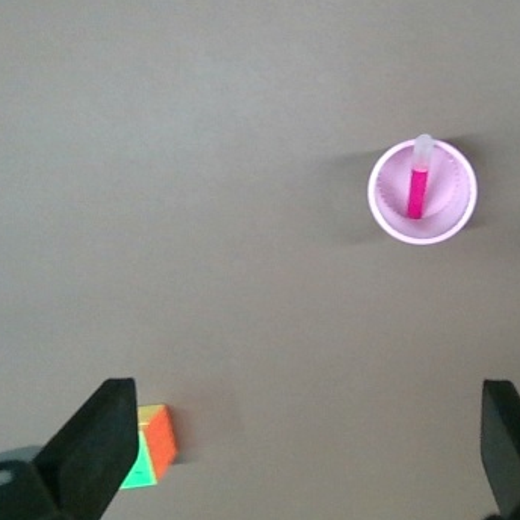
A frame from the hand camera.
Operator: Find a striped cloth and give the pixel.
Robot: I don't see a striped cloth.
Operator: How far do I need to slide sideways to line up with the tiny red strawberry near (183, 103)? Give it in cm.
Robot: I can't see the tiny red strawberry here.
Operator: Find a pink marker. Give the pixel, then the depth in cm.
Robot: (416, 185), 52.4 centimetres
